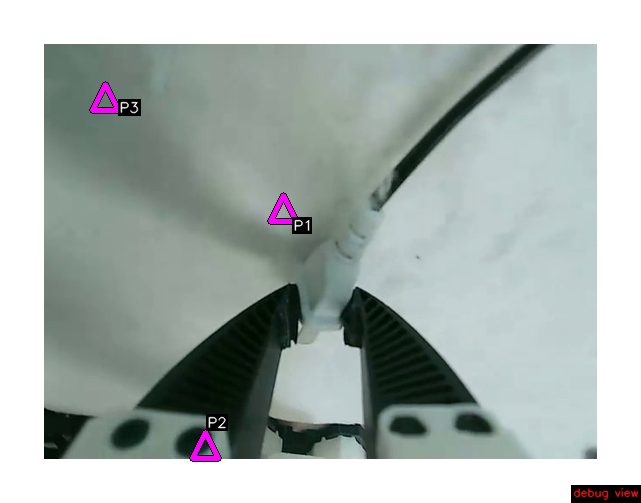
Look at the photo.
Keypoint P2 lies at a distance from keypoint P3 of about 3.2 inches.
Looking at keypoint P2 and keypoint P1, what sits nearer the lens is keypoint P2.
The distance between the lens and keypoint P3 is 3.8 inches.
